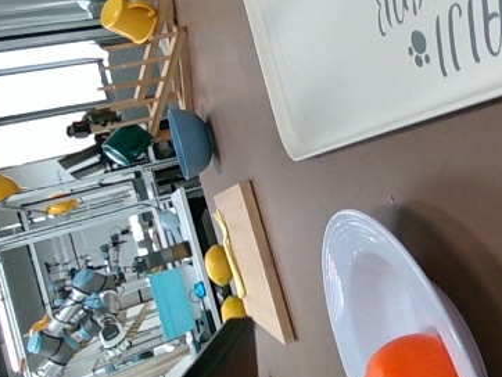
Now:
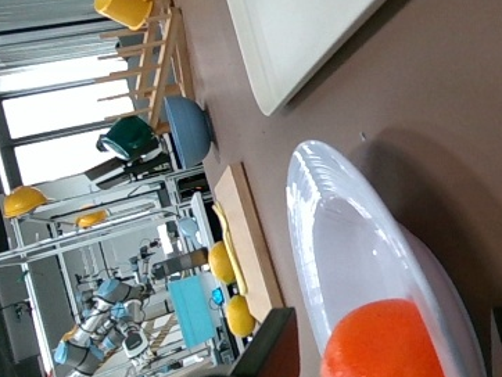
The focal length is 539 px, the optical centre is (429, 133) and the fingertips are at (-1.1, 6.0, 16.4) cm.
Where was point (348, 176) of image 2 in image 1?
[384, 239]
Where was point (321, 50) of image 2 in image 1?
[359, 131]
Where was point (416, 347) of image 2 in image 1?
[442, 372]
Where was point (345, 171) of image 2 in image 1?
[381, 235]
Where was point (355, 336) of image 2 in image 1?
[394, 364]
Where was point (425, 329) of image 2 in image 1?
[449, 362]
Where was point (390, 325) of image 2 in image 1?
[421, 355]
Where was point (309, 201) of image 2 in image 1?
[346, 252]
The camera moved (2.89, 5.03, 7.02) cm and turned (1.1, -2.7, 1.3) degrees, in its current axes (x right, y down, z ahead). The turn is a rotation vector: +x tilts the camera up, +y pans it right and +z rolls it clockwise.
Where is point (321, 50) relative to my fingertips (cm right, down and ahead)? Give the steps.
Same point in image 1: (359, 131)
Lens distortion: small
Corrected for the turn = (359, 131) rotated by (-1.1, 2.7, -1.3) degrees = (385, 143)
Shift in y = 143 - 50 = 93 px
Pixels from centre = 143 - 133 = 10 px
Depth = (focal length * move down - pixels from centre * move ahead) / shift = (539 * 5.03 - 10 * 7.02) / 93 = (2711.17 - 70.2) / 93 = 2640.97 / 93 = 28.4 cm
Right of the camera = (x - centre x) * depth / focal length = (321 - 429) * 28.4 / 539 = -5.7 cm
Down from the camera = (y - centre y) * depth / focal length = (50 - 133) * 28.4 / 539 = -4.4 cm
From the fingertips = (right, down, depth) - fingertips = (-5.7, -4.4, 28.4) - (-1.1, 6.0, 16.4) = (-4.6, -10.4, 12.0) cm
Between the fingers? no
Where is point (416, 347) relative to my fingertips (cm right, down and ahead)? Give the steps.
Same point in image 1: (442, 372)
Lens distortion: small
Corrected for the turn = (442, 372) rotated by (-1.1, 2.7, -1.3) degrees = (473, 384)
Shift in x = 473 - 416 = 57 px
Pixels from centre = 473 - 429 = 44 px
Depth = (focal length * move right - pixels from centre * move ahead) / shift = (539 * 2.89 - 44 * 7.02) / 57 = (1557.71 - 308.88) / 57 = 1248.83 / 57 = 21.9 cm
Right of the camera = (x - centre x) * depth / focal length = (416 - 429) * 21.9 / 539 = -0.5 cm
Down from the camera = (y - centre y) * depth / focal length = (347 - 133) * 21.9 / 539 = 8.7 cm
From the fingertips = (right, down, depth) - fingertips = (-0.5, 8.7, 21.9) - (-1.1, 6.0, 16.4) = (0.6, 2.7, 5.5) cm
Between the fingers? no
